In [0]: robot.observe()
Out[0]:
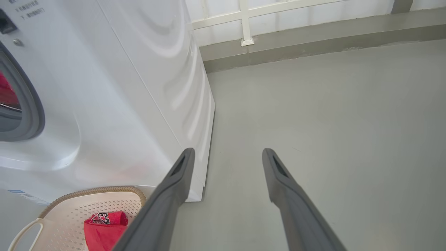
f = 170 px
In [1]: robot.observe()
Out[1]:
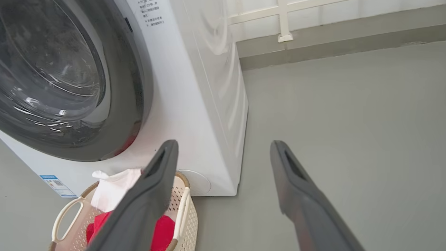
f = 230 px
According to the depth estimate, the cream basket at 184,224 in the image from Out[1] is 48.1cm from the camera.
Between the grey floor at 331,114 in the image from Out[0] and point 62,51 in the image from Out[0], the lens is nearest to point 62,51 in the image from Out[0].
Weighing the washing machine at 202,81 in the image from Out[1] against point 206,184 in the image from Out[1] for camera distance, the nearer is the washing machine at 202,81 in the image from Out[1].
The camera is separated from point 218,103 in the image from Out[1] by 52.6cm.
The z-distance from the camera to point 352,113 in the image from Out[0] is 57.2cm.
